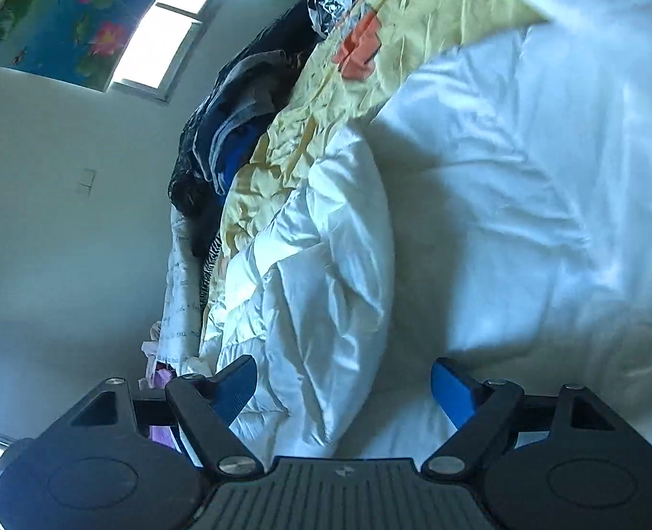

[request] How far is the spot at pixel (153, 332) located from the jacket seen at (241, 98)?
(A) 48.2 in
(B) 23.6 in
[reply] (A)
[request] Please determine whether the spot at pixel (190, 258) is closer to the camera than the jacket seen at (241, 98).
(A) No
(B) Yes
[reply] (A)
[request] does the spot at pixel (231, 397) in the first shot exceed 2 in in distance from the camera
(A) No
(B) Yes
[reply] (B)
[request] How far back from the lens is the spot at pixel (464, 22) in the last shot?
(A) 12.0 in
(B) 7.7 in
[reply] (B)
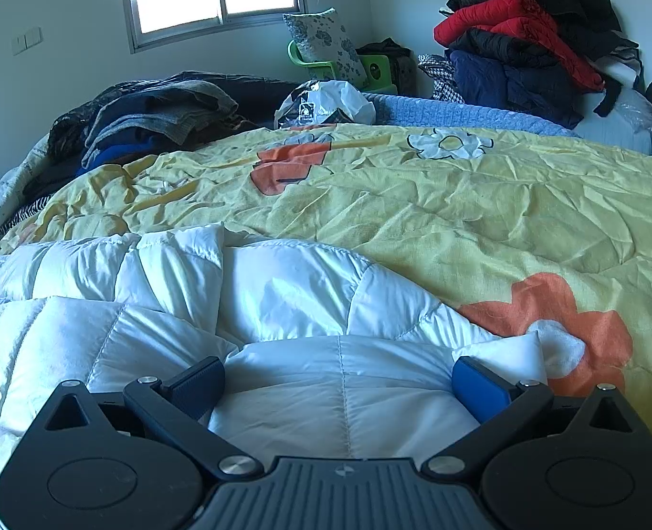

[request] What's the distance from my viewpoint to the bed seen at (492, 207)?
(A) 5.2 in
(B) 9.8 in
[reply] (B)
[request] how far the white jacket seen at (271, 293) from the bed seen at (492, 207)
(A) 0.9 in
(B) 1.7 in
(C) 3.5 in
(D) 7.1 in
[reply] (D)
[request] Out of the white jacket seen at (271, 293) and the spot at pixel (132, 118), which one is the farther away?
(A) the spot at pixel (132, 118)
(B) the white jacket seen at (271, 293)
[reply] (A)
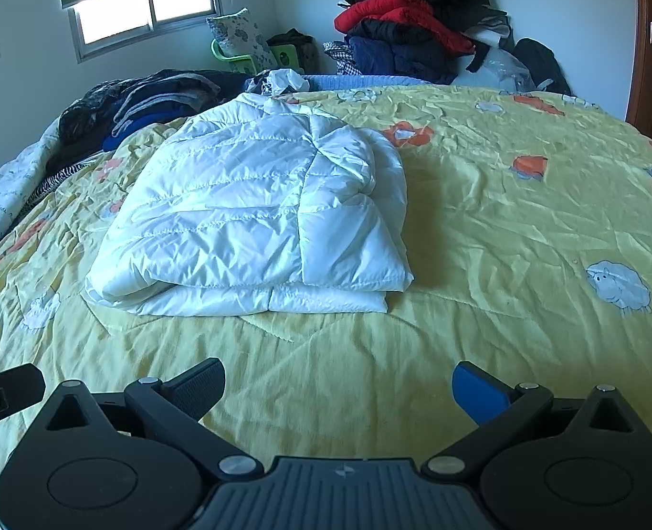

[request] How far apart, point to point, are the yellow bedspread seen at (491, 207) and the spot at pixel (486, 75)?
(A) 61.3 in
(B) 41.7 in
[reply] (A)
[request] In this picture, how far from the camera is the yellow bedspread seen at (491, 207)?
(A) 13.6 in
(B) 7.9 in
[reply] (A)
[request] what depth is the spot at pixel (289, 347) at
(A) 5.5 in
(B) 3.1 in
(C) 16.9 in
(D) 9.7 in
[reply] (D)
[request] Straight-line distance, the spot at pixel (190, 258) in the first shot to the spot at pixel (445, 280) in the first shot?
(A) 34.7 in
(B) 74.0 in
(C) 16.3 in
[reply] (A)
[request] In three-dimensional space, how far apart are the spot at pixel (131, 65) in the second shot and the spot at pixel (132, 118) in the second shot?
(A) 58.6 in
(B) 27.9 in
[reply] (A)
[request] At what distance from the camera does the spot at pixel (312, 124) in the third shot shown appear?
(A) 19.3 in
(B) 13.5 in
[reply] (B)
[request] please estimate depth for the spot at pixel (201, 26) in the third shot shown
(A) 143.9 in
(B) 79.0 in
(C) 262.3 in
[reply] (B)
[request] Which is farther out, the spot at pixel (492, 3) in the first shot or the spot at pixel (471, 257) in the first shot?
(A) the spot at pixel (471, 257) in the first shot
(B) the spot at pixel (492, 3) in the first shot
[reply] (B)
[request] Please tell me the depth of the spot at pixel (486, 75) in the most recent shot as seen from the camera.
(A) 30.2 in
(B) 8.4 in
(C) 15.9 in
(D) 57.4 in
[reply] (D)
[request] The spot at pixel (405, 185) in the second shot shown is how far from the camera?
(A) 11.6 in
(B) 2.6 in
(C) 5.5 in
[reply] (A)
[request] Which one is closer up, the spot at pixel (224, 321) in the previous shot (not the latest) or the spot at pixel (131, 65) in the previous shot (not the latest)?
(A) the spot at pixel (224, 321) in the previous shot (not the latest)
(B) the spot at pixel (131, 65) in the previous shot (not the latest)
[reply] (A)
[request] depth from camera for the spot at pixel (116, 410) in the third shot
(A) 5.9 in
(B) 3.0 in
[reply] (B)
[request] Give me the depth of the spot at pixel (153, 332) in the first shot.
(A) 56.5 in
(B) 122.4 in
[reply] (A)
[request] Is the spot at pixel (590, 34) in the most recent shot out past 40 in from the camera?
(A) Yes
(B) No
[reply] (A)
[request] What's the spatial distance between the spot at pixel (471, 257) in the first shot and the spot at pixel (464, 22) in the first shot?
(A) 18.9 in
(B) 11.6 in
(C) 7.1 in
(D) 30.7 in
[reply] (C)
